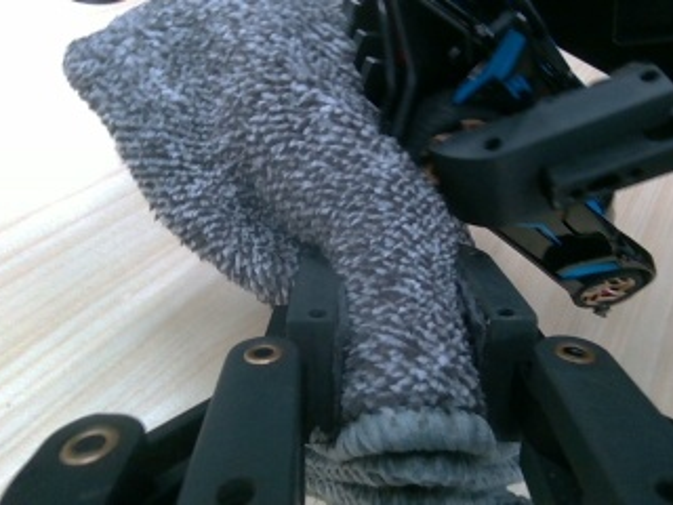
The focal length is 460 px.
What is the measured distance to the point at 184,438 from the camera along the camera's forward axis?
0.227 feet

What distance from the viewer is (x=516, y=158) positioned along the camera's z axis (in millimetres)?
78

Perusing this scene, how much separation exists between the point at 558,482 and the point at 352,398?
0.034m

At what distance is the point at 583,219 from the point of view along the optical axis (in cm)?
12.0

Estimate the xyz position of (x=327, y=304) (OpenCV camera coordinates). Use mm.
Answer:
(-2, 9, 82)

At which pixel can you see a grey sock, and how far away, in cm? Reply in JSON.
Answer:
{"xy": [324, 198], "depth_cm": 9.7}

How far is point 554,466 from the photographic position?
0.220 feet

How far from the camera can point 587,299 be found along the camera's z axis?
5.69 inches

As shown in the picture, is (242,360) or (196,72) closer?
(242,360)

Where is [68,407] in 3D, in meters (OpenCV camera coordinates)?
(-0.094, 0.054, 0.161)

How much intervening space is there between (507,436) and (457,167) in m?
0.049

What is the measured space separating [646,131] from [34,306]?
0.203 meters

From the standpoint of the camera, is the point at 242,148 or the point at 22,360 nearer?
the point at 242,148

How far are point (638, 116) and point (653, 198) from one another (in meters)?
0.270

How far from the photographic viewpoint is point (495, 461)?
3.14 inches

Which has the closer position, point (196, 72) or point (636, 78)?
point (636, 78)

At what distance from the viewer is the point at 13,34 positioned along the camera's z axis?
0.265 metres

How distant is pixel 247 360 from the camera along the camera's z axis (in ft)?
0.232
